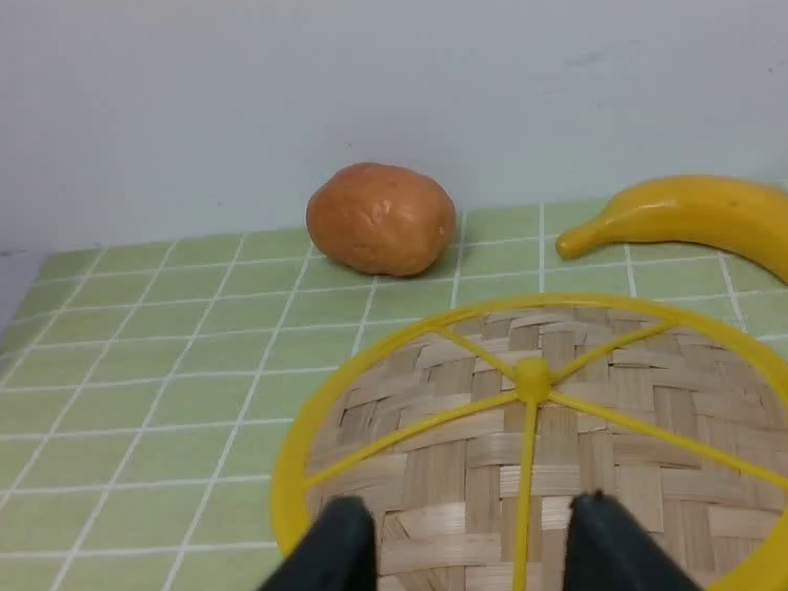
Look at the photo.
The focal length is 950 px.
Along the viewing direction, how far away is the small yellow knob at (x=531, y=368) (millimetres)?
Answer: Roughly 375 mm.
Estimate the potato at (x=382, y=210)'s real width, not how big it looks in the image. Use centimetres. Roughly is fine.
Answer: My estimate is 8 cm.
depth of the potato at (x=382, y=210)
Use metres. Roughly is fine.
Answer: Around 0.51 m.
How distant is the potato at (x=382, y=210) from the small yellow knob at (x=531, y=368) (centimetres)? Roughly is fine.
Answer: roughly 17 cm
